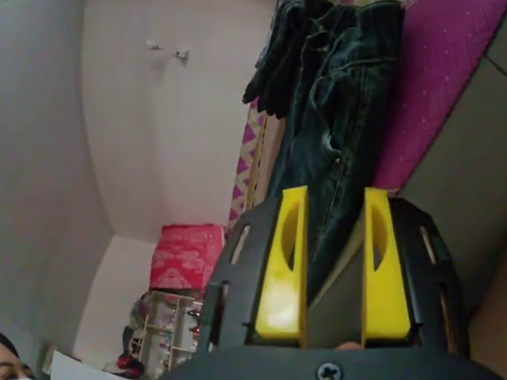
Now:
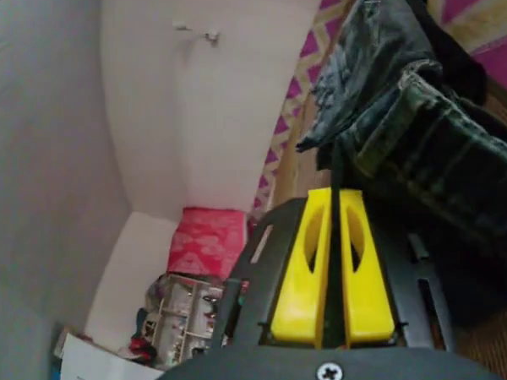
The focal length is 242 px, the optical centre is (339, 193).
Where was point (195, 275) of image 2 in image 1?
[177, 290]
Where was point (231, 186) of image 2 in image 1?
[206, 199]
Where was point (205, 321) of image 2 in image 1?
[191, 335]
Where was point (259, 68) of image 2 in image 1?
[225, 81]
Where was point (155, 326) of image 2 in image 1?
[142, 342]
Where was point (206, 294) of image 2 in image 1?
[190, 309]
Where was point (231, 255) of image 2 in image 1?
[211, 267]
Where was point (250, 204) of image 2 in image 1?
[226, 217]
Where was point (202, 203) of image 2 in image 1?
[180, 220]
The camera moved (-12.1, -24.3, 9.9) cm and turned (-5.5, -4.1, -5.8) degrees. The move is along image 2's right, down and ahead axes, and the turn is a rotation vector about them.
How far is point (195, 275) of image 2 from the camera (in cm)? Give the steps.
In image 1: (177, 290)
Lens distortion: too large to triangulate
Estimated depth ~ 241.5 cm
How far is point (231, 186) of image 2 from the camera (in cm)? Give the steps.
In image 1: (206, 199)
Lens distortion: too large to triangulate
Estimated depth ~ 250.0 cm
